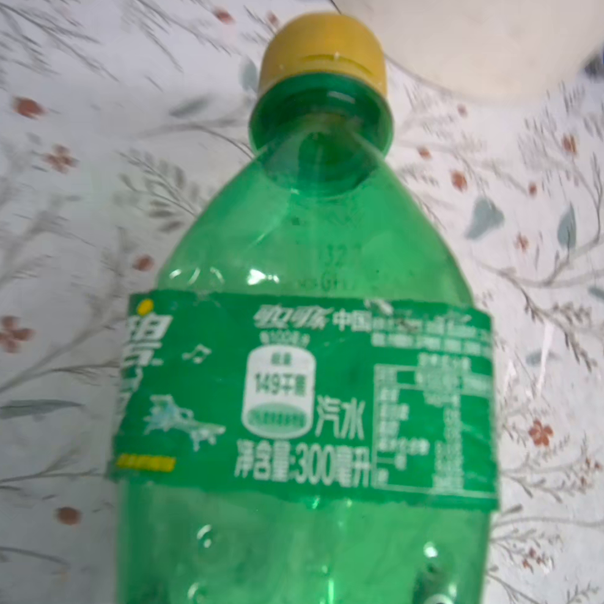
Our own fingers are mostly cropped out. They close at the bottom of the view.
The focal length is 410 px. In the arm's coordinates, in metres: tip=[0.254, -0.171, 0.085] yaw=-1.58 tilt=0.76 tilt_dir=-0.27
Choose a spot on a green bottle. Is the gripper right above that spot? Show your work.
Green bottle: pixel (332, 373)
Where the gripper would land: (236, 550)
Offset right in the picture ~ -0.003 m
Offset up in the picture ~ 0.040 m
Picture right, in the arm's axes = (cos(yaw), sin(yaw)) = (cos(-1.58), sin(-1.58)) = (-0.009, -1.000)
Picture up, in the arm's axes = (-sin(yaw), cos(yaw)) = (1.000, -0.009)
Move = offset right * picture right + offset up * picture up = -0.003 * (-0.009, -1.000) + 0.040 * (1.000, -0.009) = (0.040, 0.003) m
Target = tip + move = (0.254, -0.171) + (0.040, 0.003) = (0.294, -0.168) m
Length of the move = sqrt(0.040**2 + 0.003**2) = 0.040 m
Lined up (within 0.02 m)? 0.040 >= 0.02, so no
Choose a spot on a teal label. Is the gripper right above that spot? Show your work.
Teal label: pixel (292, 396)
Where the gripper would land: (236, 550)
Offset right in the picture ~ -0.009 m, after correcting for the viewing angle (in raw pixels, the point is right of the landing spot)
Offset up in the picture ~ 0.036 m
Picture right, in the arm's axes = (cos(yaw), sin(yaw)) = (cos(-1.58), sin(-1.58)) = (-0.009, -1.000)
Picture up, in the arm's axes = (-sin(yaw), cos(yaw)) = (1.000, -0.009)
Move = offset right * picture right + offset up * picture up = -0.009 * (-0.009, -1.000) + 0.036 * (1.000, -0.009) = (0.036, 0.009) m
Target = tip + move = (0.254, -0.171) + (0.036, 0.009) = (0.290, -0.162) m
Length of the move = sqrt(0.036**2 + 0.009**2) = 0.037 m
Lined up (within 0.02 m)? 0.037 >= 0.02, so no
